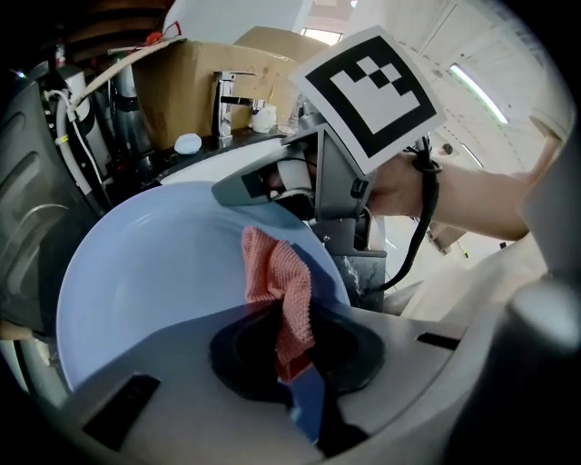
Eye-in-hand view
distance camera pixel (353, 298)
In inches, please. 5.4 in
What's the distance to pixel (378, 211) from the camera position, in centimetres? 10.5 cm
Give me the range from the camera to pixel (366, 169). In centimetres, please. 6.1 cm
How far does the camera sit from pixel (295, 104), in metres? 0.423 m
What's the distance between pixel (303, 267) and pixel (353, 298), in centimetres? 8.1 cm
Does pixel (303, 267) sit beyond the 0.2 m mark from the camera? no
